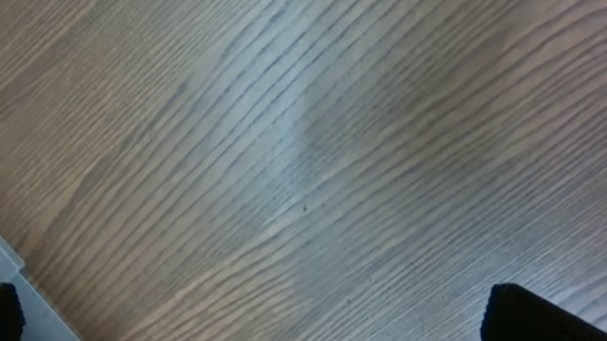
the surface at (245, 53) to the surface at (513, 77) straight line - 18.0 cm
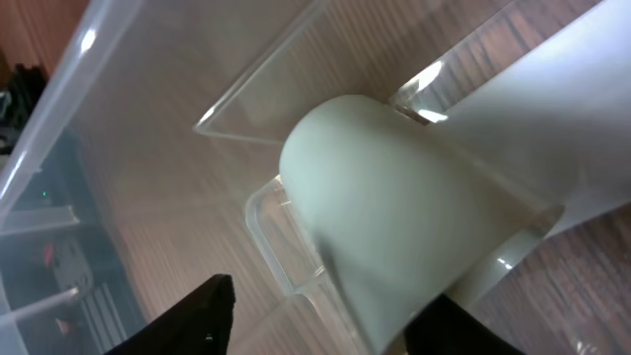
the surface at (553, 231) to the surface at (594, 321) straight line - 4.2 cm
